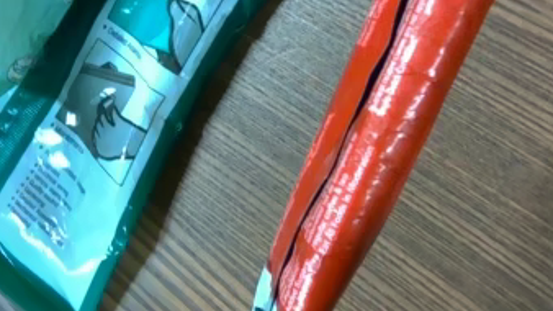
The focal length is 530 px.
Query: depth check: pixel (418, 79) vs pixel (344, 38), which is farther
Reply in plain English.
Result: Pixel (344, 38) is the farther one.
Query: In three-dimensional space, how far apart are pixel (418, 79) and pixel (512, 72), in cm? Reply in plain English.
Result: Roughly 11.6cm.
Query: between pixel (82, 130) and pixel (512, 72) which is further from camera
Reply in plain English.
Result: It would be pixel (82, 130).
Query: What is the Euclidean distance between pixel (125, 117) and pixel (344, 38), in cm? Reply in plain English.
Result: It's about 8.7cm.
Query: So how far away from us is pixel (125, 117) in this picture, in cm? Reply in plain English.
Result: That's 20.1cm.
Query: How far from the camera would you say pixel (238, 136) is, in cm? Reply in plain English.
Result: Close to 19.9cm.
